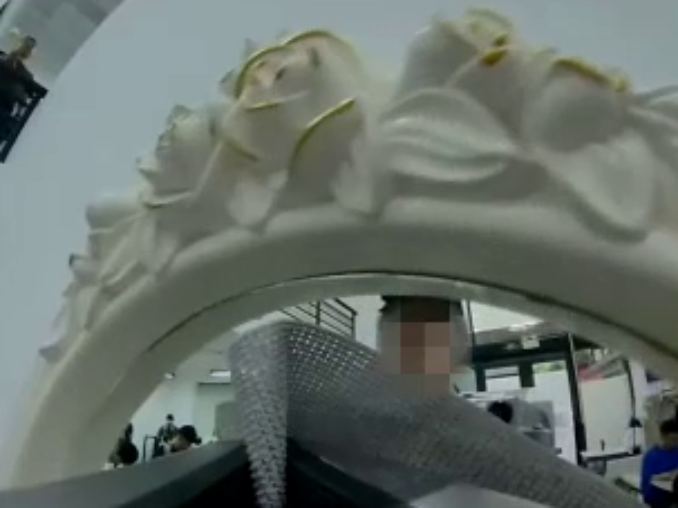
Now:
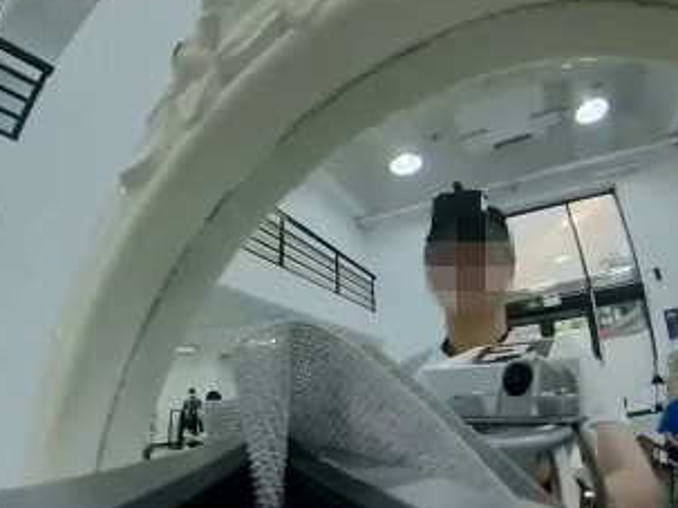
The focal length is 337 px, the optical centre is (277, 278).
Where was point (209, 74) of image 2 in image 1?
[95, 291]
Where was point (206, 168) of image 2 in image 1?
[100, 364]
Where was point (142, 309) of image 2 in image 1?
[63, 450]
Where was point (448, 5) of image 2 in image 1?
[284, 274]
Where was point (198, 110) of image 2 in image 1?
[88, 321]
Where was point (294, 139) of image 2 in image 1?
[171, 344]
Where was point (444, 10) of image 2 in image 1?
[281, 276]
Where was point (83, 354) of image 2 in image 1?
[20, 478]
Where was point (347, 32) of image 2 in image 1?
[198, 284]
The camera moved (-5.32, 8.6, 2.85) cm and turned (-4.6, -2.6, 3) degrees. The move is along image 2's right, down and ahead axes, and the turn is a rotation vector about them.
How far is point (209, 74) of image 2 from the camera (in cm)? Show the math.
Match in image 1: (95, 291)
Lens distortion: too large to triangulate
Depth by eye ~ 13.1 cm
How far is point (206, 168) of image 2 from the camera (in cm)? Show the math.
Match in image 1: (100, 364)
Lens distortion: too large to triangulate
Depth by eye ~ 14.6 cm
